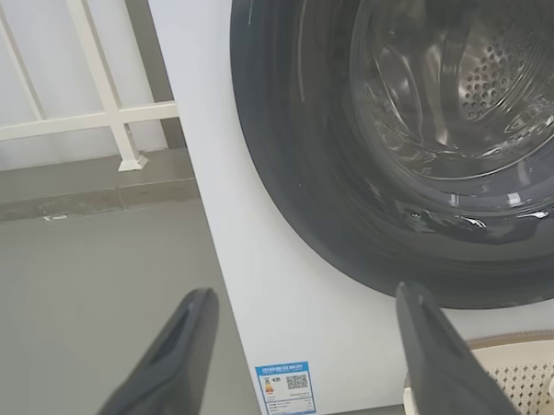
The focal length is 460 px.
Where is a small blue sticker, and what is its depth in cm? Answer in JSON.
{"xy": [285, 380], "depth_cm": 56.5}
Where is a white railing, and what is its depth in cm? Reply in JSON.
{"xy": [113, 118], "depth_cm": 103.0}
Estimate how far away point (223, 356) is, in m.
0.734
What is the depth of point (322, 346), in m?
0.540
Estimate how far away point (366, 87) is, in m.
0.410
